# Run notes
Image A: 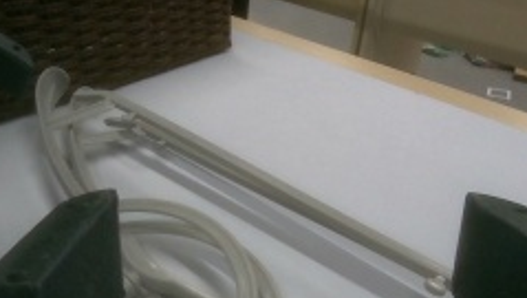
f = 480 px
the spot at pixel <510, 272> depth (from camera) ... 86 mm
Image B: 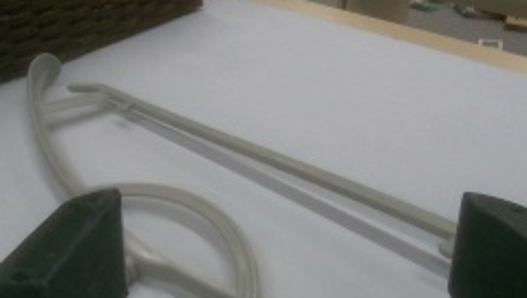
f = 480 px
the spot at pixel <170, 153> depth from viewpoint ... 307 mm
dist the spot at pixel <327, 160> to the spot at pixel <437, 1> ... 1512 mm
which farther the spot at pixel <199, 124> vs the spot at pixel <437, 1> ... the spot at pixel <437, 1>
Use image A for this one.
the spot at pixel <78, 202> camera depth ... 90 mm
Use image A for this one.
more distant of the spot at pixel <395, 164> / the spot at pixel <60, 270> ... the spot at pixel <395, 164>
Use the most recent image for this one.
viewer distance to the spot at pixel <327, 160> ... 305 mm
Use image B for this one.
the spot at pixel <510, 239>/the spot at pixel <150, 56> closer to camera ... the spot at pixel <510, 239>
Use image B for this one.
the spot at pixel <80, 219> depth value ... 82 mm
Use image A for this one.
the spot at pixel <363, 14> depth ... 1792 mm
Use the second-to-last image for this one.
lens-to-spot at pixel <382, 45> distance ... 1813 mm
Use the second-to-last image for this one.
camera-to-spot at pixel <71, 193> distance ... 291 mm
